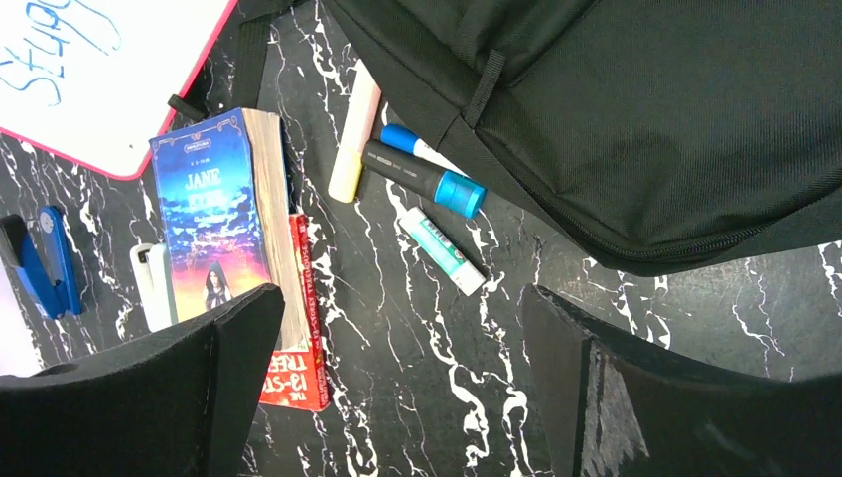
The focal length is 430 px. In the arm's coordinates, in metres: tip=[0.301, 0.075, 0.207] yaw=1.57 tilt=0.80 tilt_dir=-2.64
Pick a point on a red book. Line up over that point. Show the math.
Red book: pixel (293, 382)
Where the gripper would land: (522, 221)
Gap right in the image ≈ -0.218 m
Gap up in the image ≈ -0.174 m
Image right, in the arm's axes = (cos(yaw), sin(yaw)) = (cos(1.57), sin(1.57)) = (0.001, 1.000)
Image up, in the arm's axes = (-sin(yaw), cos(yaw)) = (-1.000, 0.001)
Move = gap right × image right + gap up × image up = -0.218 × (0.001, 1.000) + (-0.174) × (-1.000, 0.001) = (0.174, -0.218) m
Target = tip + move = (0.301, 0.075) + (0.174, -0.218) = (0.475, -0.143) m
Length of the move = √(0.174² + (-0.218)²) = 0.279 m
Lined up before moving (within 0.02 m)? 0.279 ≥ 0.02, so no
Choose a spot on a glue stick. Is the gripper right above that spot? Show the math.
Glue stick: pixel (443, 249)
Where the gripper would land: (522, 221)
Gap right in the image ≈ -0.056 m
Gap up in the image ≈ -0.023 m
Image right, in the arm's axes = (cos(yaw), sin(yaw)) = (cos(1.57), sin(1.57)) = (0.001, 1.000)
Image up, in the arm's axes = (-sin(yaw), cos(yaw)) = (-1.000, 0.001)
Move = gap right × image right + gap up × image up = -0.056 × (0.001, 1.000) + (-0.023) × (-1.000, 0.001) = (0.023, -0.056) m
Target = tip + move = (0.301, 0.075) + (0.023, -0.056) = (0.324, 0.019) m
Length of the move = √(0.023² + (-0.056)²) = 0.061 m
Lined up (within 0.02 m)? 0.061 ≥ 0.02, so no
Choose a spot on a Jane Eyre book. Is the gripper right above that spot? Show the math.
Jane Eyre book: pixel (210, 223)
Where the gripper would land: (522, 221)
Gap right in the image ≈ -0.277 m
Gap up in the image ≈ -0.012 m
Image right, in the arm's axes = (cos(yaw), sin(yaw)) = (cos(1.57), sin(1.57)) = (0.001, 1.000)
Image up, in the arm's axes = (-sin(yaw), cos(yaw)) = (-1.000, 0.001)
Move = gap right × image right + gap up × image up = -0.277 × (0.001, 1.000) + (-0.012) × (-1.000, 0.001) = (0.012, -0.277) m
Target = tip + move = (0.301, 0.075) + (0.012, -0.277) = (0.313, -0.202) m
Length of the move = √(0.012² + (-0.277)²) = 0.277 m
Lined up (within 0.02 m)? 0.277 ≥ 0.02, so no
